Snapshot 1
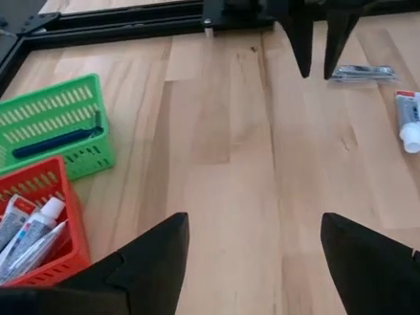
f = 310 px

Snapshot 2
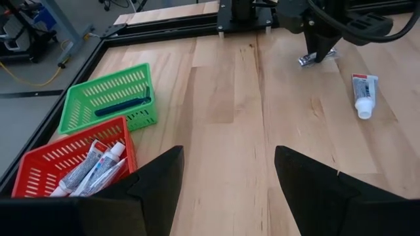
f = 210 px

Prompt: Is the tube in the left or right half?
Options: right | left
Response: right

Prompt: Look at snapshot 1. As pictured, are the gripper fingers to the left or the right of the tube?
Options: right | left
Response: left

